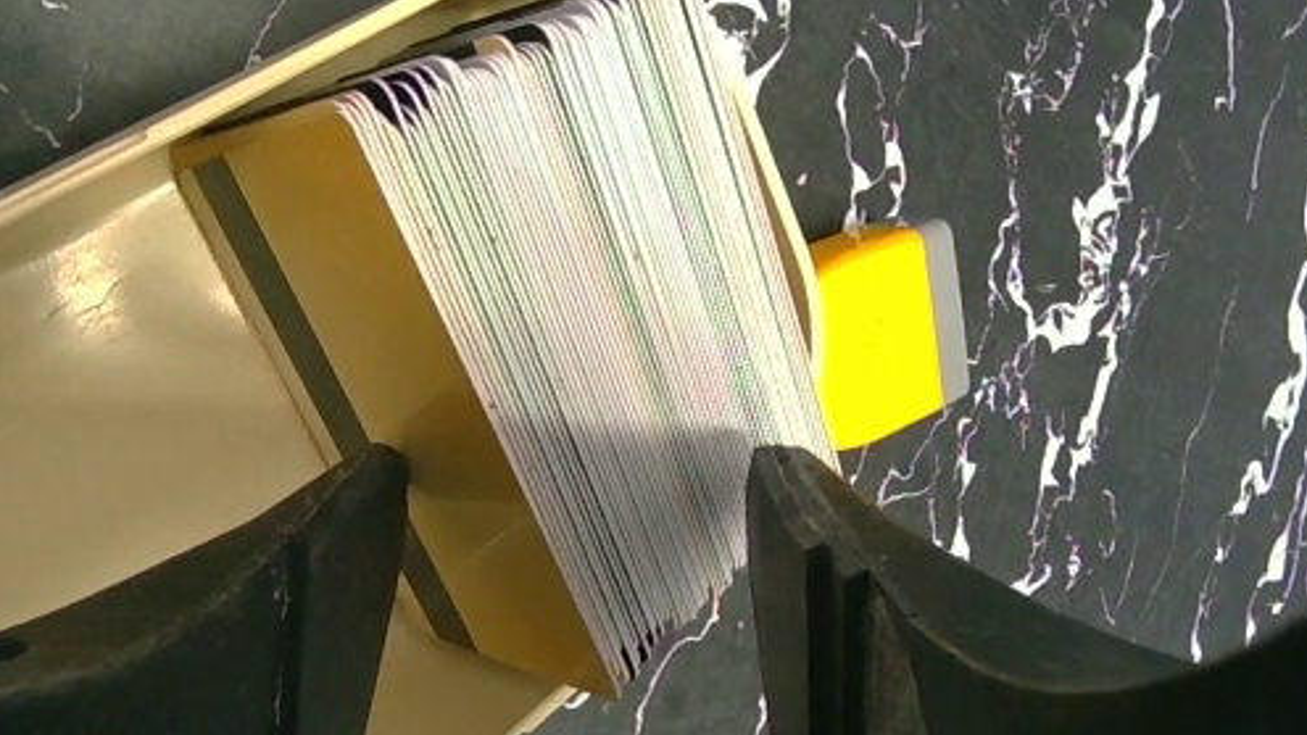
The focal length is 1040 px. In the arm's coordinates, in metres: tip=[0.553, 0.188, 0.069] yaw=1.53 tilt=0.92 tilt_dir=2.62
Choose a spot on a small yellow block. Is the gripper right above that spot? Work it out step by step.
Small yellow block: pixel (897, 359)
Where the gripper would land: (575, 461)
Gap right in the image ≈ 0.096 m
Gap up in the image ≈ 0.006 m
Image right, in the arm's axes = (cos(yaw), sin(yaw)) = (cos(1.53), sin(1.53)) = (0.041, 0.999)
Image up, in the arm's axes = (-sin(yaw), cos(yaw)) = (-0.999, 0.041)
Move = gap right × image right + gap up × image up = 0.096 × (0.041, 0.999) + 0.006 × (-0.999, 0.041) = (-0.002, 0.096) m
Target = tip + move = (0.553, 0.188) + (-0.002, 0.096) = (0.551, 0.284) m
Distance to move = √((-0.002)² + 0.096²) = 0.096 m
Lined up (within 0.02 m)? 0.096 ≥ 0.02, so no
